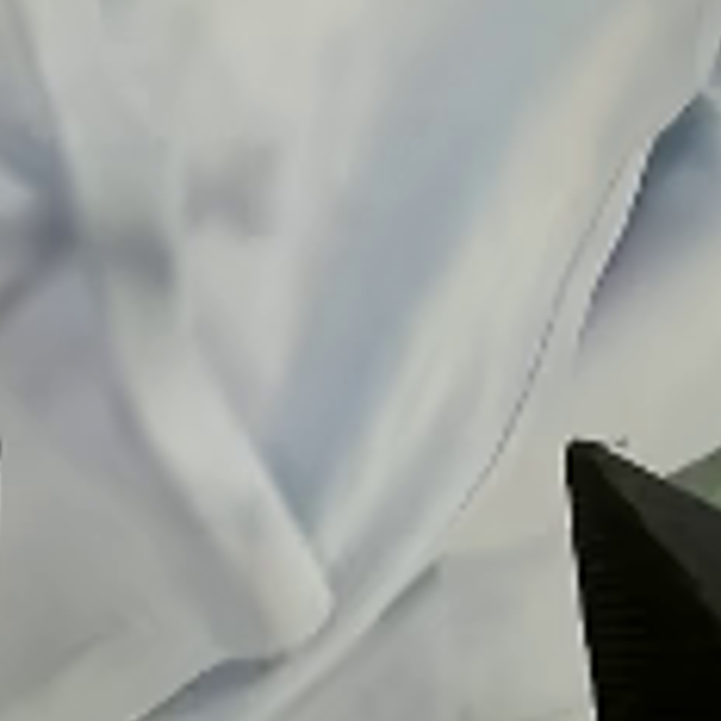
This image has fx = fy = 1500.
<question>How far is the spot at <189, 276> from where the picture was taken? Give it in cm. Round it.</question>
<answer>28 cm</answer>
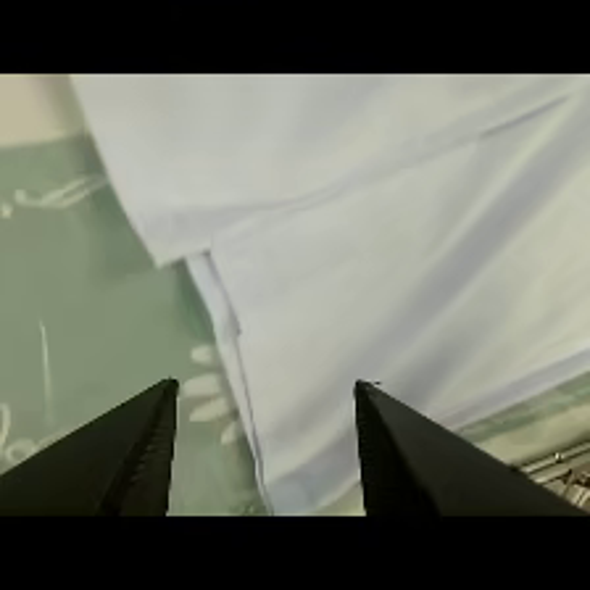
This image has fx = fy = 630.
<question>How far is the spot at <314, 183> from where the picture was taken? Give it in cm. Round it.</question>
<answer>23 cm</answer>
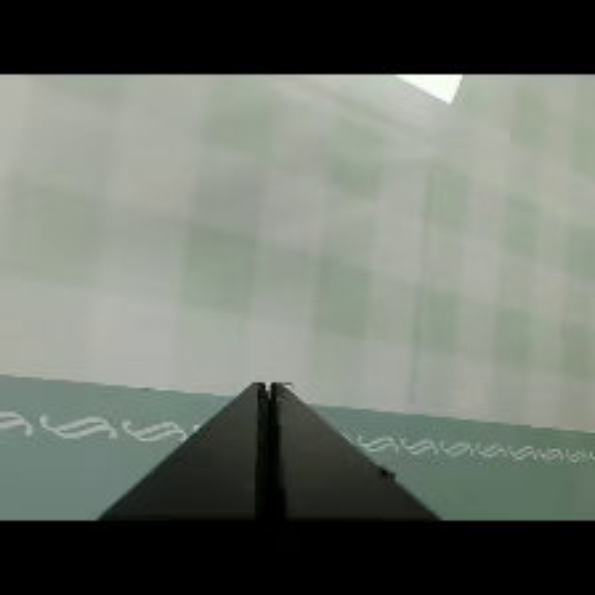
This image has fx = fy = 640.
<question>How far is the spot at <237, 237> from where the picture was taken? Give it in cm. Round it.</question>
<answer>31 cm</answer>
